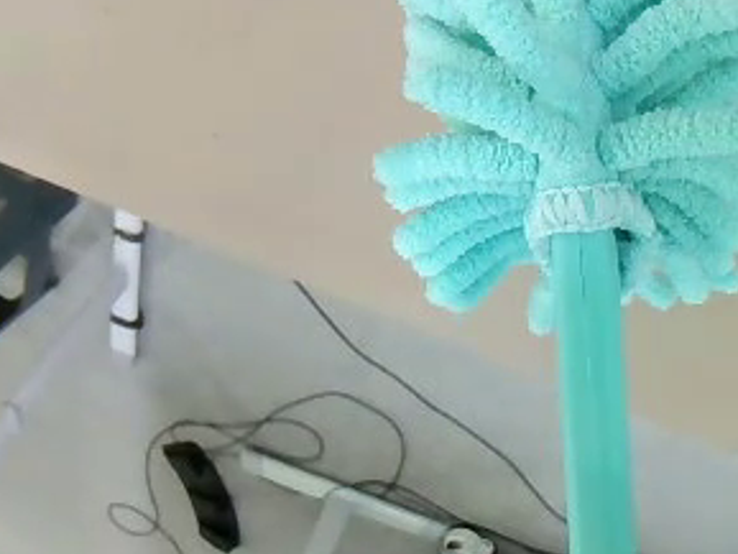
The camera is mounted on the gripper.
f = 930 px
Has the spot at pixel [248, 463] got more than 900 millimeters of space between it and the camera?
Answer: Yes.
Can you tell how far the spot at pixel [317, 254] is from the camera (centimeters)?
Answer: 54 centimeters.
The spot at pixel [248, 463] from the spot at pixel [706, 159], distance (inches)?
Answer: 78 inches.
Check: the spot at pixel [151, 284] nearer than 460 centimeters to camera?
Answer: Yes.
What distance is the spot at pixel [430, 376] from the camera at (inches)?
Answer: 69 inches.
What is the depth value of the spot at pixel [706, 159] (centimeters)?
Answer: 13 centimeters.
